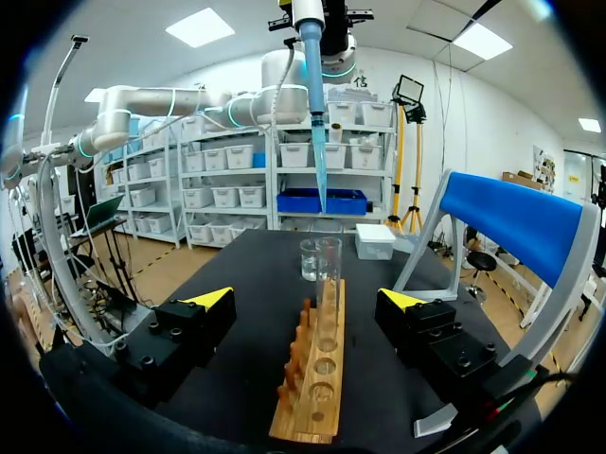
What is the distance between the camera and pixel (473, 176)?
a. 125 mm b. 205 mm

b

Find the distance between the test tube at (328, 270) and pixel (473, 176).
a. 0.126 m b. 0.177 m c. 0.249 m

c

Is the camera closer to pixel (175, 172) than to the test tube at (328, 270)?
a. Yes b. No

b

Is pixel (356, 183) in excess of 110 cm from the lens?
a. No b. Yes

b

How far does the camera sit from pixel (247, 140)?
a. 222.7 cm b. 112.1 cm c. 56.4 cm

a

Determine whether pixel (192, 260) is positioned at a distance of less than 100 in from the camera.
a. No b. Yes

b

